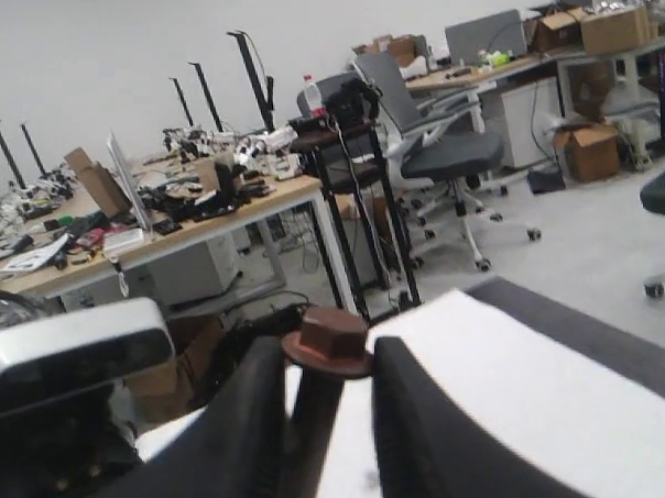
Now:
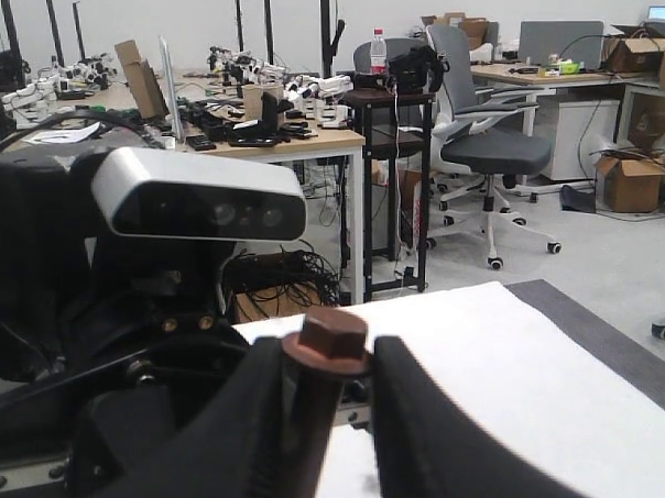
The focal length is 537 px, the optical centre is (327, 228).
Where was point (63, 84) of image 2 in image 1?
[25, 205]
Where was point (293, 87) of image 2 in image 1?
[242, 150]
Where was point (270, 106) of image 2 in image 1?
[224, 174]
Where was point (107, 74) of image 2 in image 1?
[69, 182]
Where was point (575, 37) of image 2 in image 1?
[497, 30]
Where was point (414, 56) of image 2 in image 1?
[346, 91]
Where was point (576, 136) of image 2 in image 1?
[526, 121]
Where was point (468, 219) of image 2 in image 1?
[447, 228]
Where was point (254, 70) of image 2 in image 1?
[207, 142]
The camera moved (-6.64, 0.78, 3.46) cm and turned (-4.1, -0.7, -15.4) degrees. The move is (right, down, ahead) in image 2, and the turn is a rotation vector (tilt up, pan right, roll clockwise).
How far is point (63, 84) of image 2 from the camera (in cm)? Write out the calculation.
In image 1: (25, 205)
Lens distortion: small
With the camera's turn undone = (25, 205) rotated by (4.1, 0.7, 15.4) degrees = (52, 88)
Shift in x = 52 - 63 = -11 px
Pixels from centre = 52 - 327 = -275 px
Depth = (focal length * move right - pixels from centre * move ahead) / shift = (537 * (-6.64) - (-275) * 3.46) / (-11) = (-3565.68 - (-951.5)) / (-11) = -2614.18 / (-11) = 237.7 cm
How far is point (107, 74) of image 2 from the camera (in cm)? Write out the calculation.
In image 1: (69, 182)
Lens distortion: small
With the camera's turn undone = (69, 182) rotated by (4.1, 0.7, 15.4) degrees = (100, 77)
Shift in x = 100 - 107 = -7 px, too small to triangulate
Depth by eye: about 326.9 cm
